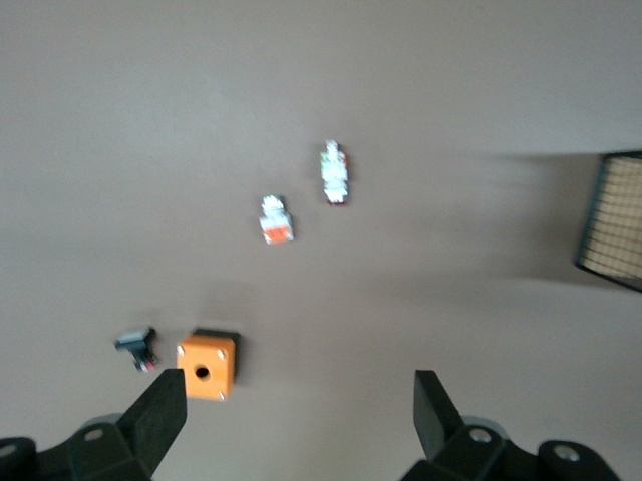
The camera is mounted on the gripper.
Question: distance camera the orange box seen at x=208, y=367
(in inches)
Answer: 21.3 inches

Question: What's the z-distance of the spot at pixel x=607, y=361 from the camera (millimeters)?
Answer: 567 millimeters

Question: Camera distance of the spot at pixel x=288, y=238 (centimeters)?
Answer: 56.2 centimeters

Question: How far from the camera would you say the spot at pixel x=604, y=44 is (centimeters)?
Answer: 49.0 centimeters

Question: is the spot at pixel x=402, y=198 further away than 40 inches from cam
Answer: no

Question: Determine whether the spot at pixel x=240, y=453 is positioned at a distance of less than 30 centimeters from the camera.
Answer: no

